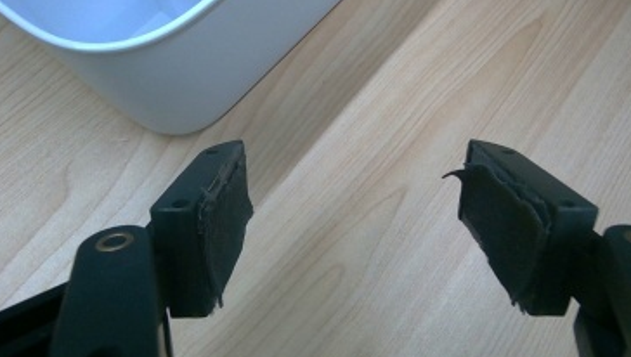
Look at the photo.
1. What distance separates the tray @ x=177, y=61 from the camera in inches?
about 5.2 in
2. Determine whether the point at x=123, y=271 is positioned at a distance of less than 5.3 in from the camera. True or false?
true
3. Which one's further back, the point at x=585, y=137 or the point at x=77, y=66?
the point at x=585, y=137
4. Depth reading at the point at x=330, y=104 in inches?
about 7.9 in
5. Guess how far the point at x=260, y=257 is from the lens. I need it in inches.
about 6.9 in
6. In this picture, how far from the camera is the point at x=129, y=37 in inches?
about 8.0 in
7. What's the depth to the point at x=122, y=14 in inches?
about 7.8 in
